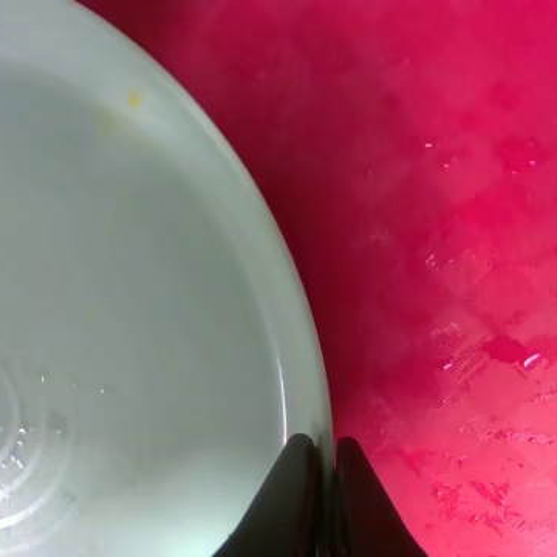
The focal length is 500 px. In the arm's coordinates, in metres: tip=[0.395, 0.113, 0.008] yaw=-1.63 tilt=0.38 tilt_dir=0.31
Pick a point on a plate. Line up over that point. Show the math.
Plate: at (81, 379)
Where the gripper would land: (329, 437)
Gap right in the image ≈ -0.060 m
Gap up in the image ≈ 0.008 m
Image right, in the arm's axes = (cos(yaw), sin(yaw)) = (cos(-1.63), sin(-1.63)) = (-0.059, -0.998)
Image up, in the arm's axes = (-sin(yaw), cos(yaw)) = (0.998, -0.059)
Move = gap right × image right + gap up × image up = -0.060 × (-0.059, -0.998) + 0.008 × (0.998, -0.059) = (0.012, 0.059) m
Goal = tip + move = (0.395, 0.113) + (0.012, 0.059) = (0.407, 0.172) m
Distance to move = √(0.012² + 0.059²) = 0.060 m
Lined up before the move (within 0.02 m)? 0.060 ≥ 0.02, so no
